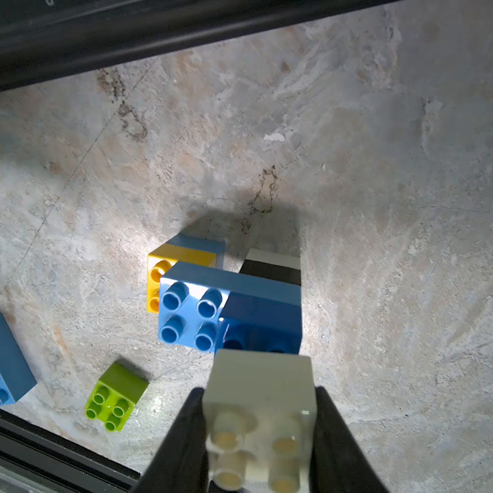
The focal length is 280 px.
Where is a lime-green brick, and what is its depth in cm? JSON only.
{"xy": [119, 389], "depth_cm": 20.3}
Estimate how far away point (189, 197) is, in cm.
17.3
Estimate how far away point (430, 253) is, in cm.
17.0
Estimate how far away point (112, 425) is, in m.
0.210
